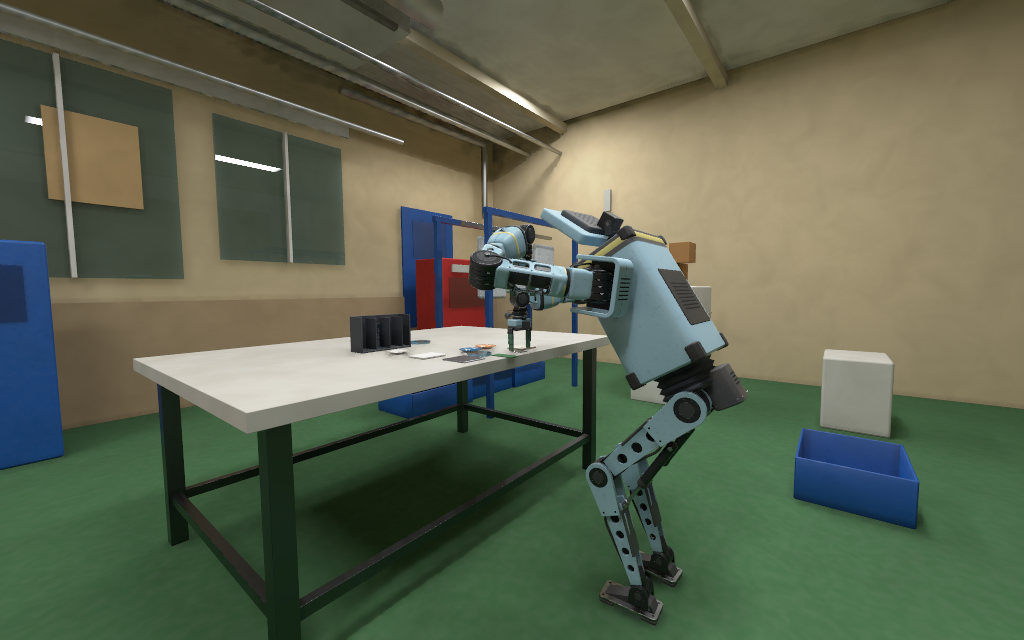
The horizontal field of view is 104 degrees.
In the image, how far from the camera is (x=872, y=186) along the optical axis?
13.402 ft

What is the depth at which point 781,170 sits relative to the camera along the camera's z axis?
4.545 m

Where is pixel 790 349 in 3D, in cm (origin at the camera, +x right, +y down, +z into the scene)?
(315.4, 33.4, 459.4)

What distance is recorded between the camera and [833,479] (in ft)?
6.440

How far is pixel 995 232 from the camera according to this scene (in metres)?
3.602

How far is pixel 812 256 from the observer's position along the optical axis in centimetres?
441.9

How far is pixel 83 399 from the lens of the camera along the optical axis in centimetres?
328.4

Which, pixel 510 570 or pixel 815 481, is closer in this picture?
pixel 510 570

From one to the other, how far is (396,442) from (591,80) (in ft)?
15.578

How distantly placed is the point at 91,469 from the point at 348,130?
4111 millimetres

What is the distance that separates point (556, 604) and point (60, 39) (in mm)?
5083

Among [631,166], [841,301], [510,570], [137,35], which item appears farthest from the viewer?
[631,166]

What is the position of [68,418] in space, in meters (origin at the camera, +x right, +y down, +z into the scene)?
(-3.524, 0.783, 3.223)

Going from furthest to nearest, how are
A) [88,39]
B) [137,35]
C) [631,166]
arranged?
1. [631,166]
2. [137,35]
3. [88,39]

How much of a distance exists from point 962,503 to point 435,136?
646.4cm

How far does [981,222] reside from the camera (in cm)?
364.9

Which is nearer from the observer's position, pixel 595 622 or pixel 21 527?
pixel 595 622

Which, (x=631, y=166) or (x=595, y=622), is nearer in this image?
(x=595, y=622)

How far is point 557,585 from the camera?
4.835ft

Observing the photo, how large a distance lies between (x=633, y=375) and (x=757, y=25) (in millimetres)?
4597

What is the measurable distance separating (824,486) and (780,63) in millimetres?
4660

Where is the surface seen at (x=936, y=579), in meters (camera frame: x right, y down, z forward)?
(1.559, 0.953, 1.490)

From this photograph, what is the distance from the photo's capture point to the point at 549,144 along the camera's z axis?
6.392m
